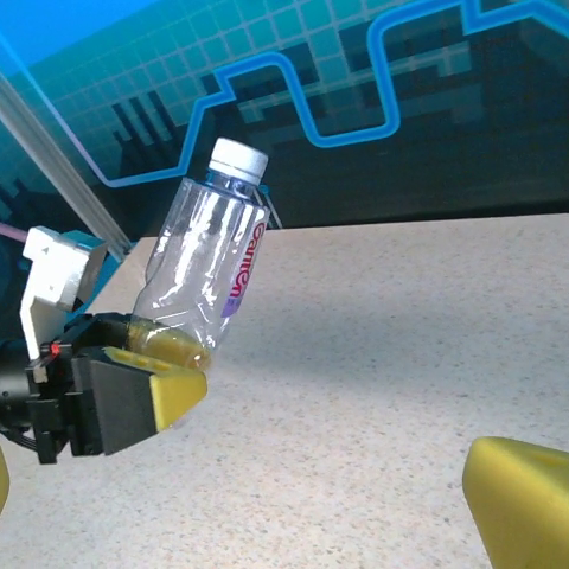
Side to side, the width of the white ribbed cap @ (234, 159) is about 2 centimeters.
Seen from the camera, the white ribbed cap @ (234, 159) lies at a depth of 27 centimeters.
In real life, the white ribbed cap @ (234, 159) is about 3 centimeters long.
